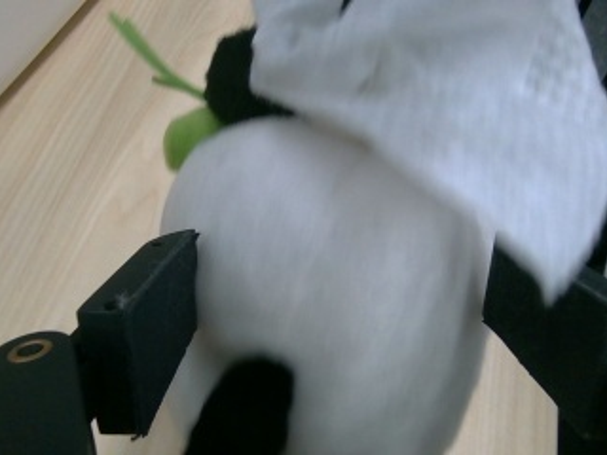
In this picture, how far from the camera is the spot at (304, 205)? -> 0.089 m, roughly.
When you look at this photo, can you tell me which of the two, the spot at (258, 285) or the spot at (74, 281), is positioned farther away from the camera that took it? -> Farther: the spot at (74, 281)
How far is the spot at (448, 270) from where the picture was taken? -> Around 0.086 m.
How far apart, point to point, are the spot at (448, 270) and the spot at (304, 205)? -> Close to 0.033 m.
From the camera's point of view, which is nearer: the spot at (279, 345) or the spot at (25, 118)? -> The spot at (279, 345) is closest.
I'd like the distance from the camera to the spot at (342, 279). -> Roughly 0.085 m from the viewpoint.
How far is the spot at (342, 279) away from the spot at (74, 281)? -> Around 0.197 m, point to point.
